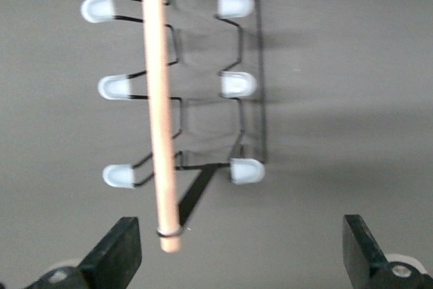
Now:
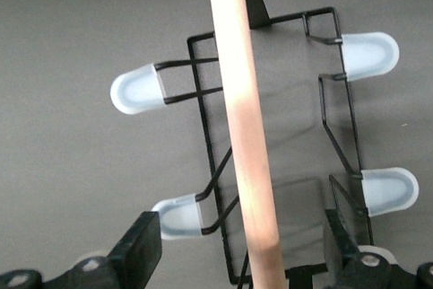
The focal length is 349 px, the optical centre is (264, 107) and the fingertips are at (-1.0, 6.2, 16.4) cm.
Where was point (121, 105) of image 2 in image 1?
[88, 17]
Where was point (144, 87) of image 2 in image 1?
[104, 7]
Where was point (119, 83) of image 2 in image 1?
[88, 3]
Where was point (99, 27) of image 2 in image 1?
out of view
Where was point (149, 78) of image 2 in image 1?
[107, 2]
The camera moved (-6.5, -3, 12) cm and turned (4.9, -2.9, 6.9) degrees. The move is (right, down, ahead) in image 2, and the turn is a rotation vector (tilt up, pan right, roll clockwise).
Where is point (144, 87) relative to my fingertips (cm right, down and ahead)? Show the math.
In image 1: (104, 7)
Lens distortion: small
Corrected for the turn = (104, 7) rotated by (-4.9, 2.9, -6.9) degrees = (119, 58)
Parallax in y = 58 − 87 = -29 px
Pixels from centre = 58 − 107 = -49 px
Depth = (focal length × move down − pixels from centre × move ahead) ÷ parallax = (349 × (-3) − (-49) × 12) ÷ (-29) = (-1047 − (-588)) ÷ (-29) = -459 ÷ (-29) = 15.8 cm
Right of the camera = (x − centre x) × depth ÷ focal length = (144 − 264) × 15.8 ÷ 349 = -5.4 cm
Down from the camera = (y − centre y) × depth ÷ focal length = (87 − 107) × 15.8 ÷ 349 = -0.9 cm
From the fingertips = (right, down, depth) − fingertips = (-5.4, -0.9, 15.8) − (-1.0, 6.2, 16.4) = (-4.4, -7.1, -0.6) cm
Between the fingers? no
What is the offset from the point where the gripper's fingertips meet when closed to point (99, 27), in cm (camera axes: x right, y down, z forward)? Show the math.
In image 1: out of view, so can't triangulate
Estimated depth ≈ 31.9 cm
Right of the camera ≈ -15.3 cm
Down from the camera ≈ -7.4 cm
From the fingertips = (right, down, depth) − fingertips = (-15.3, -7.4, 31.9) − (-1.0, 6.2, 16.4) = (-14.3, -13.6, 15.5) cm
Between the fingers? no
